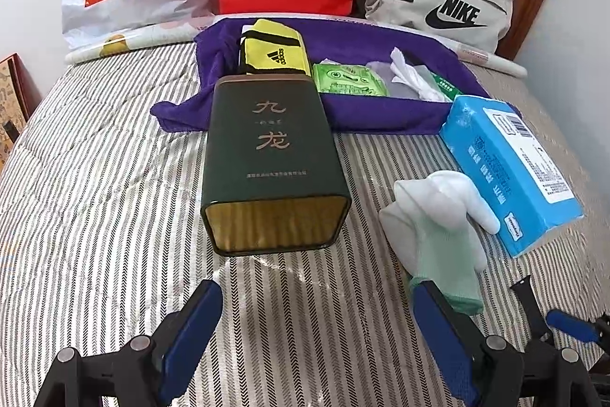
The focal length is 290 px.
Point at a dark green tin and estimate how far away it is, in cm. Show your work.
Location: (271, 159)
Endpoints: (203, 167), (338, 156)
Span in the image = sqrt((338 - 203)**2 + (167 - 156)**2) = 135 px
Physical span ~ 7.6 cm
Distance from the camera = focal length * physical span / span in the image = 290 * 7.6 / 135 = 16.3 cm
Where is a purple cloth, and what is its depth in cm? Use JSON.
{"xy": [369, 117], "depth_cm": 25.4}
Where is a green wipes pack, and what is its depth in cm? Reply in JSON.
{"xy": [348, 79], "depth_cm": 26.8}
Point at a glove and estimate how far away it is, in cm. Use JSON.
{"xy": [440, 229], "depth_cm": 18.6}
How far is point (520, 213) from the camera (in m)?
0.193
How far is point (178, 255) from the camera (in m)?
0.177
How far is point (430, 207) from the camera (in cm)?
19.1
